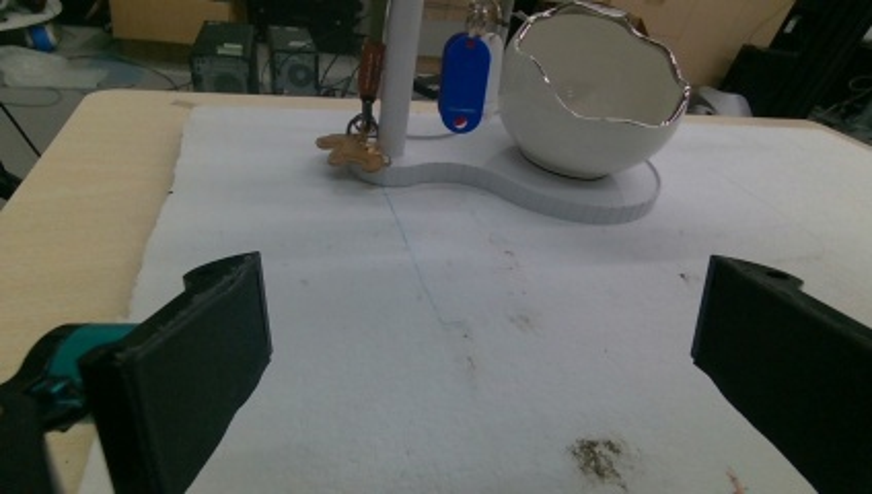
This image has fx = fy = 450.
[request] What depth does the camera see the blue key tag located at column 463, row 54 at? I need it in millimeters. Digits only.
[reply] 253
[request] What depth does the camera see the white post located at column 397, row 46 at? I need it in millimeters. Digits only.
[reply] 275
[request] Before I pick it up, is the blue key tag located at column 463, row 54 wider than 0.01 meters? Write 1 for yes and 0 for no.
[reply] 1
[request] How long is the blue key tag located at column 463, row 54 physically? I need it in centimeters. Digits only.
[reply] 5.6
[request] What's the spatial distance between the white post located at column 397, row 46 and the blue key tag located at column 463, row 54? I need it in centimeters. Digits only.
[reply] 4.7
